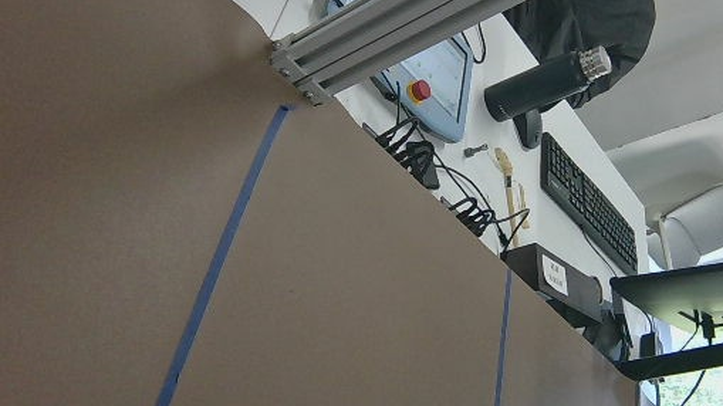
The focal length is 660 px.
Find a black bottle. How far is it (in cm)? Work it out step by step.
Position in the image: (563, 75)
Edge pixels: (487, 108), (607, 56)
Span in the image = sqrt((607 - 487)**2 + (108 - 56)**2) = 131 px
Physical span ~ 23.1 cm
Depth = focal length * physical span / span in the image = 660 * 23.1 / 131 = 116.4 cm
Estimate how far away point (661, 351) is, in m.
1.509
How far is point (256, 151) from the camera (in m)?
0.571
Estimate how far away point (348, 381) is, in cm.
58.1
